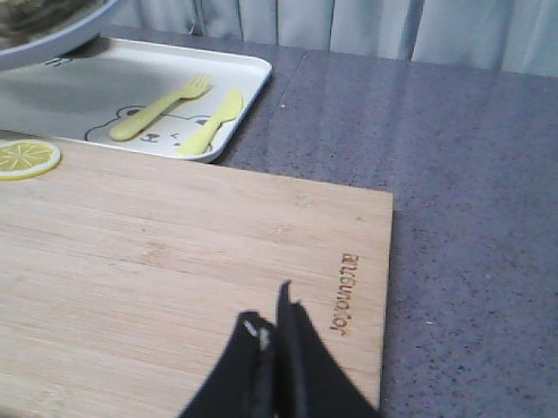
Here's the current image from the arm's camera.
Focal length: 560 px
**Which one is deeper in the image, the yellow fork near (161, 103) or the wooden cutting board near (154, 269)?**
the yellow fork

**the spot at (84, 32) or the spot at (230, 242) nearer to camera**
the spot at (230, 242)

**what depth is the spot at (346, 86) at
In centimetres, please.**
around 64.6 centimeters

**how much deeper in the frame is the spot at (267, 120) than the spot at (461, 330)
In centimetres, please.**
around 22.4 centimeters

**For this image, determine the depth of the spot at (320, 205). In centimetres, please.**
around 40.0 centimeters

